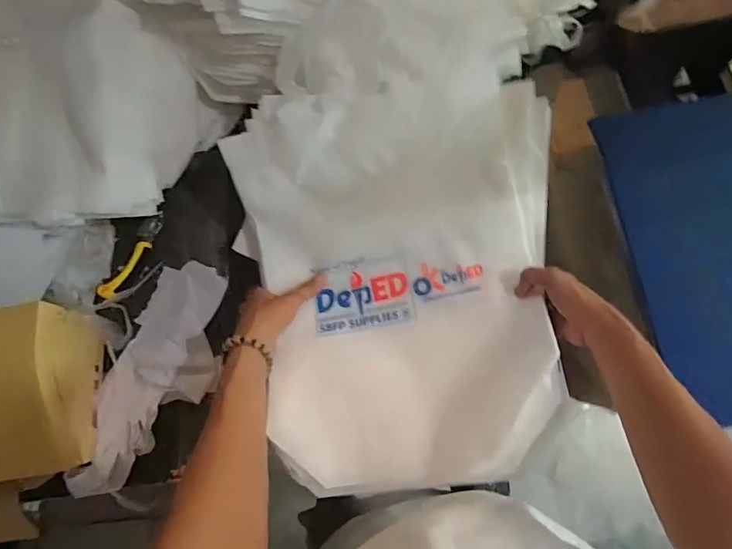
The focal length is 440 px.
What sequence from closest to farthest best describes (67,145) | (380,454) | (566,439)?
(380,454), (67,145), (566,439)

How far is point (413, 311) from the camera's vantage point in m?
0.550

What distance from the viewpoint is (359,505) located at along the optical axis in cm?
63.9

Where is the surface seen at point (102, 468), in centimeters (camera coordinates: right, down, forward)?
(-33.4, 24.8, 58.9)

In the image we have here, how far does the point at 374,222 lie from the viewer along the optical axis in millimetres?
561

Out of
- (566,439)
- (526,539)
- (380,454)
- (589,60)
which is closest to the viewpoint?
(526,539)

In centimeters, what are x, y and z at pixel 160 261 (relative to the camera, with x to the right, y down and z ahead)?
(-30.8, -1.9, 69.1)

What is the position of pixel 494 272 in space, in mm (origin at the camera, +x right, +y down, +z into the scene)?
(161, -2, 536)

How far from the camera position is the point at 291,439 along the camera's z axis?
479mm

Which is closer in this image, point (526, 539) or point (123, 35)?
point (526, 539)

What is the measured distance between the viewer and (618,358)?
412 mm

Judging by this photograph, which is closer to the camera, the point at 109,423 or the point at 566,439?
the point at 109,423

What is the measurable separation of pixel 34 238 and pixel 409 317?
515mm

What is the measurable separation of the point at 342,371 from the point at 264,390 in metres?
0.087

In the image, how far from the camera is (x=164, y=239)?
2.275 ft

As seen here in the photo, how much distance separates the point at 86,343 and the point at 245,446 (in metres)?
0.334

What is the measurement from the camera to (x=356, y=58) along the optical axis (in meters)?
0.517

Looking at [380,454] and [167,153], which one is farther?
[167,153]

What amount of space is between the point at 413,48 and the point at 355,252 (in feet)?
0.827

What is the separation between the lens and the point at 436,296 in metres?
0.553

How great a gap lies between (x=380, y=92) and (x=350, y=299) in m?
0.255

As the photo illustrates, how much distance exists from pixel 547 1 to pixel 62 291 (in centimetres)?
80.1

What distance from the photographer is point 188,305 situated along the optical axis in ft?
2.146
